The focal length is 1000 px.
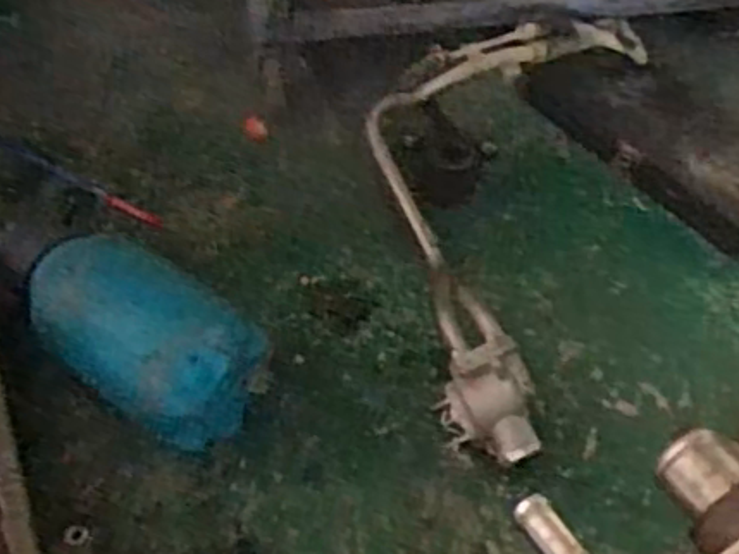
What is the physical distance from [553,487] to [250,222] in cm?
43.5

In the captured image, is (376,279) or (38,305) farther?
(376,279)

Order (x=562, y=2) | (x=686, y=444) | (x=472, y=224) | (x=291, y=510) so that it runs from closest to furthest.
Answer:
1. (x=686, y=444)
2. (x=291, y=510)
3. (x=472, y=224)
4. (x=562, y=2)

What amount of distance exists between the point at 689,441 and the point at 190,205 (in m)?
0.789

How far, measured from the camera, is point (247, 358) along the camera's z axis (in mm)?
933

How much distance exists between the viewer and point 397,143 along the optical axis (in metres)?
1.072

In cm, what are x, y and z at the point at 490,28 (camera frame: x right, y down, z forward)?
(13.8, -28.5, 114.8)

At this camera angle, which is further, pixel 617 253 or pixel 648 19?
pixel 648 19

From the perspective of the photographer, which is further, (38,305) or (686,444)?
(38,305)

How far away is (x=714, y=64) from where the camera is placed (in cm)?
121.7

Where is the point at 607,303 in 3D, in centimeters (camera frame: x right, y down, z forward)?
(24.5, 2.8, 103.8)

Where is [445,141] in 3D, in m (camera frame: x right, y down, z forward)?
(0.083, -0.149, 1.102)

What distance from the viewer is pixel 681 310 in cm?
103.7

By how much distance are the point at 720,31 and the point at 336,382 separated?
0.664 meters

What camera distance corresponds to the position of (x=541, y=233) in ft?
3.558

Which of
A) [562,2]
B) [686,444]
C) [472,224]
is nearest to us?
[686,444]

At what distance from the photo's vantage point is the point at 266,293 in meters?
0.991

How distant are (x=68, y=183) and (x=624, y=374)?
59.9 centimetres

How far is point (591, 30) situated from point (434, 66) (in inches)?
8.02

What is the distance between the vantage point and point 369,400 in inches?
37.12

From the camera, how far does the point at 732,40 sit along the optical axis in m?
1.226

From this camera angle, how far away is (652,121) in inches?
46.31

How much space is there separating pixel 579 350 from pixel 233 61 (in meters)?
0.735
